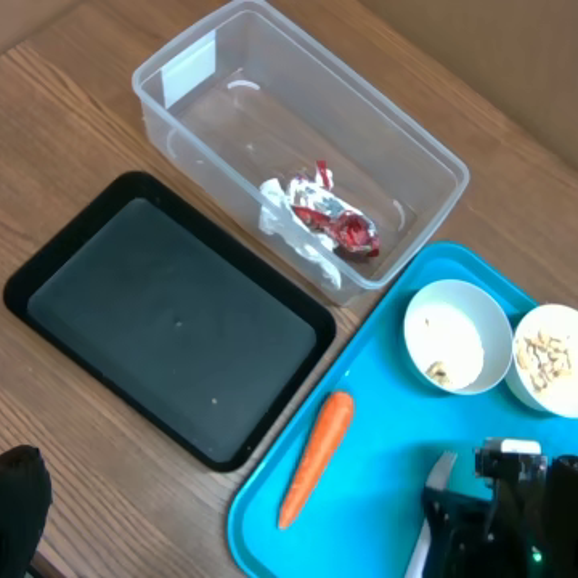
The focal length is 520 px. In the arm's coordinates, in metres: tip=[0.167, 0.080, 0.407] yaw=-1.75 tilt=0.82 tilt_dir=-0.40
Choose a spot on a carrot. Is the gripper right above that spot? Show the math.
Carrot: pixel (336, 411)
Where the gripper would land: (190, 475)
Gap right in the image ≈ 0.132 m
Gap up in the image ≈ 0.059 m
Image right, in the arm's axes = (cos(yaw), sin(yaw)) = (cos(-1.75), sin(-1.75)) = (-0.178, -0.984)
Image up, in the arm's axes = (-sin(yaw), cos(yaw)) = (0.984, -0.178)
Move = gap right · image right + gap up · image up = 0.132 · (-0.178, -0.984) + 0.059 · (0.984, -0.178) = (0.035, -0.140) m
Goal = tip + move = (0.167, 0.080) + (0.035, -0.140) = (0.202, -0.060) m
Distance to move = √(0.035² + (-0.140)²) = 0.144 m
Lined up (within 0.02 m)? 0.144 ≥ 0.02, so no
